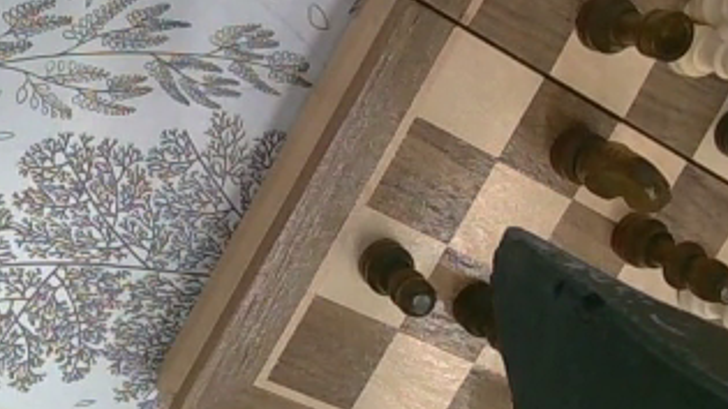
Which edge of the photo, left or right, is the chessmen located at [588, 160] farther from?
left

With the gripper at the image centre, which of its sides is less likely to bump the chessmen, left or right?
left

